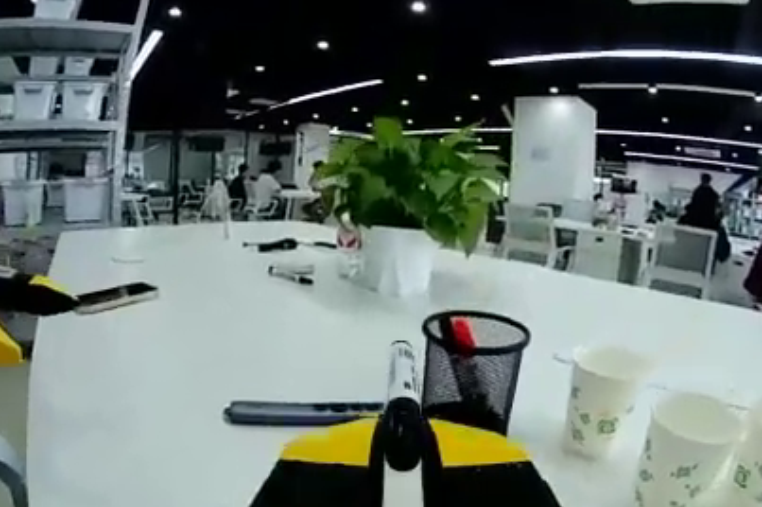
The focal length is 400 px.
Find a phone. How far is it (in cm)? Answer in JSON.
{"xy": [135, 292], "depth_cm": 57.4}
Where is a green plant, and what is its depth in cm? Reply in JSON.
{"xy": [394, 178], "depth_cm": 68.9}
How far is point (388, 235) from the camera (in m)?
0.72
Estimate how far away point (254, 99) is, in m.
5.07
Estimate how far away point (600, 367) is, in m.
0.28
